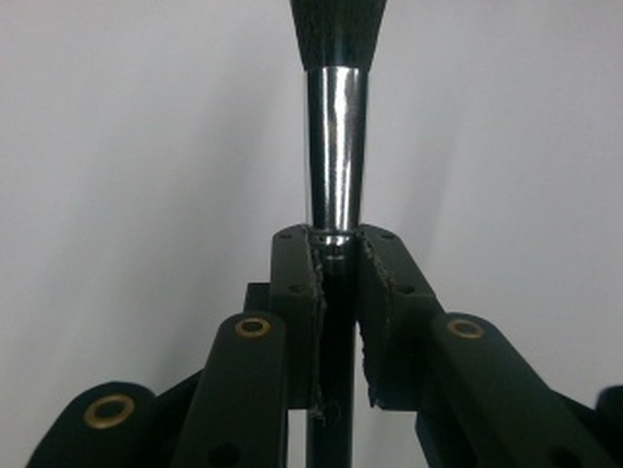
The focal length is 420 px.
Report the depth value at the surface at (x=30, y=260). Reply in plain English.
Answer: Maybe 7.4 inches.
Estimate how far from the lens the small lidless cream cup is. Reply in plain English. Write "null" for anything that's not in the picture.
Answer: null
Give the pixel coordinates of the brush. Write "null" for anything that's not in the picture.
Answer: (x=335, y=147)
Depth of the surface at (x=314, y=156) from the viewer? Reply in plain English.
Answer: Around 3.7 inches.
